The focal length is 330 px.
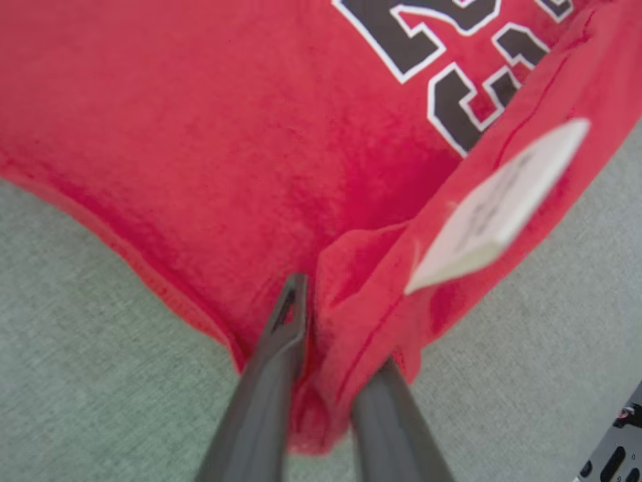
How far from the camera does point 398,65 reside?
0.132 metres

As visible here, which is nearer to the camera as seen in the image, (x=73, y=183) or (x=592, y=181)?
(x=73, y=183)

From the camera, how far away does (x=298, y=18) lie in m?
0.126

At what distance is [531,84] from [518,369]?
4.83 inches

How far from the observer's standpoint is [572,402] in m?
0.154

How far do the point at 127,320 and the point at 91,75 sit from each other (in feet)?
0.266

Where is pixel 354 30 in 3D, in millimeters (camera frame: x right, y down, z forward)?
(13, -82, 130)

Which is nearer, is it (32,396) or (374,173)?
(32,396)

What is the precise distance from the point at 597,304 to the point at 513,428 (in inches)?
3.09

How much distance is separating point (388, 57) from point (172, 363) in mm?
137

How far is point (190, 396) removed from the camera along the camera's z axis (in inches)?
3.87

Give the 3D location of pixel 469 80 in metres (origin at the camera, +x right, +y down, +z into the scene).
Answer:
(0.063, -0.068, 0.141)

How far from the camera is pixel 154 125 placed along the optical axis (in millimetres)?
109

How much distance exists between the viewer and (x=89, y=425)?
0.294ft

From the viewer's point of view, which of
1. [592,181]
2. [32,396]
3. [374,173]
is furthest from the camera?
[592,181]

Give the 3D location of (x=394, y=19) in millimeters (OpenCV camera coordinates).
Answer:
(30, -90, 135)

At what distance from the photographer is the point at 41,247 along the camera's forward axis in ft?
0.309

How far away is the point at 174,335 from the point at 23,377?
0.142ft

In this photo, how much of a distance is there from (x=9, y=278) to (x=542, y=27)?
239 mm

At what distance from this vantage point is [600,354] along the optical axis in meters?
0.163

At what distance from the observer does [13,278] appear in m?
0.091

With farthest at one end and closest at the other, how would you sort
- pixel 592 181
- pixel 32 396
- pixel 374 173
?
pixel 592 181 → pixel 374 173 → pixel 32 396

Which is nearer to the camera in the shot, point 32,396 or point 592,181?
point 32,396
